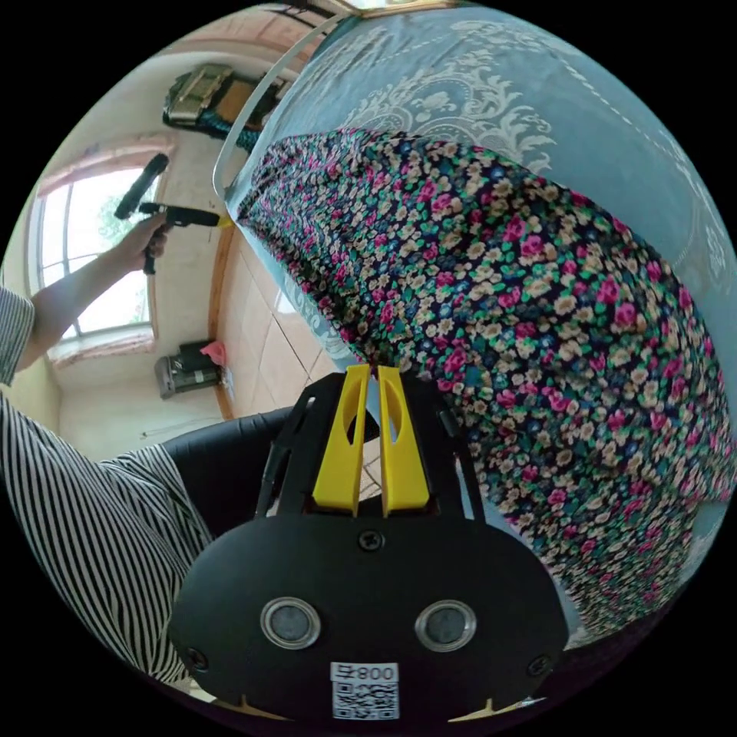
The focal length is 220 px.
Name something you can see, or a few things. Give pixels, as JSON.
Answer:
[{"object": "floral pants", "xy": [522, 322]}, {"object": "black chair", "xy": [223, 453]}, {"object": "pale tiled floor", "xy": [269, 345]}]

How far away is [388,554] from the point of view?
0.136 feet

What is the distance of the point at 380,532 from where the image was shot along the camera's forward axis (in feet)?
0.152

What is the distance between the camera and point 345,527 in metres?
0.047

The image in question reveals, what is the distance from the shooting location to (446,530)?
46 millimetres

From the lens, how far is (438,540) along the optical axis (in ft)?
0.144

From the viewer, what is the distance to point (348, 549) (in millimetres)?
42

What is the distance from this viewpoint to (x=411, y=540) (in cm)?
4.4

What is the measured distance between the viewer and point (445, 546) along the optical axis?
1.67 inches
